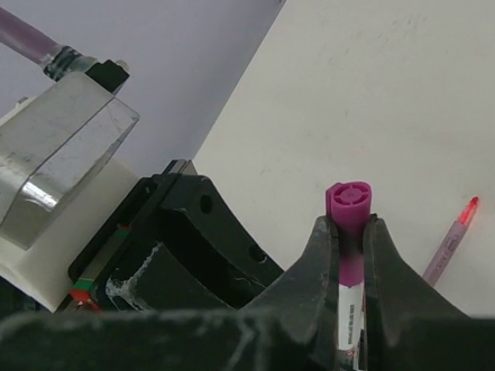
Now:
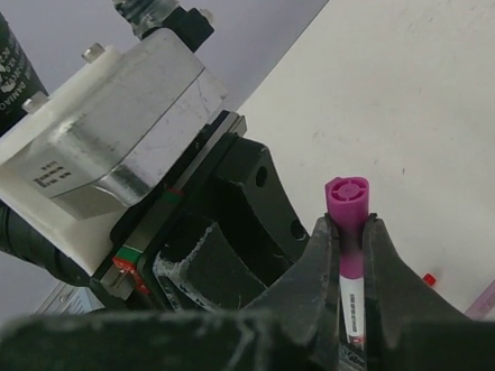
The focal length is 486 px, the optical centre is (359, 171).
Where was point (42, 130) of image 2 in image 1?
moved
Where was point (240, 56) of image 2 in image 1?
[185, 114]
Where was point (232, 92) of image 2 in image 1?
[183, 148]
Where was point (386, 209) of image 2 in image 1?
hidden
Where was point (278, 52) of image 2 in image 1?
[220, 104]
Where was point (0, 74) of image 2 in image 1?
moved
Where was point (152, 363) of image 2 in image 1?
on the gripper
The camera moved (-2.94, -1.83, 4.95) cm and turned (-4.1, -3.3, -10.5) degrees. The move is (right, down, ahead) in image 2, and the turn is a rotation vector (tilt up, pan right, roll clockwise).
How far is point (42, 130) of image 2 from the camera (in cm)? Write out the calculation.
Match in image 1: it moved, so can't triangulate
Depth by eye ≈ 10.6 cm
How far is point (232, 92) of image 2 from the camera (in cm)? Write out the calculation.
Match in image 1: (183, 148)
Lens distortion: small
With the camera's turn undone = (183, 148) rotated by (4.1, 3.3, 10.5) degrees = (223, 85)
Parallax in x = 223 − 232 = -9 px, too small to triangulate
Depth by eye ≈ 73.7 cm
